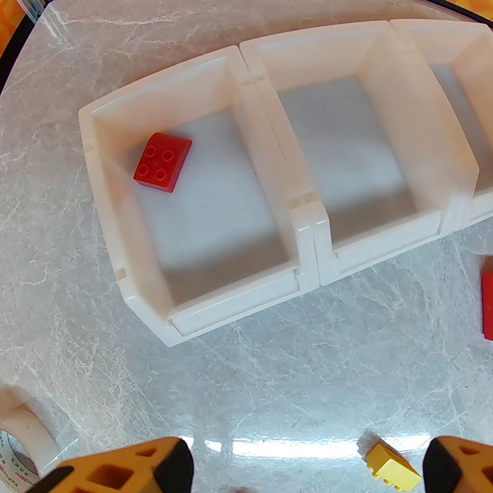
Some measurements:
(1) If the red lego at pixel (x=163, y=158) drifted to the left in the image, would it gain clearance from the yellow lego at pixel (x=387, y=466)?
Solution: yes
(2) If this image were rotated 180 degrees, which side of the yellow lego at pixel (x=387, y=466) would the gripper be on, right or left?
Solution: right
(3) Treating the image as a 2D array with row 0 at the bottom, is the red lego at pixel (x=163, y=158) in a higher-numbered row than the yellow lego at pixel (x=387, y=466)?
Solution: yes
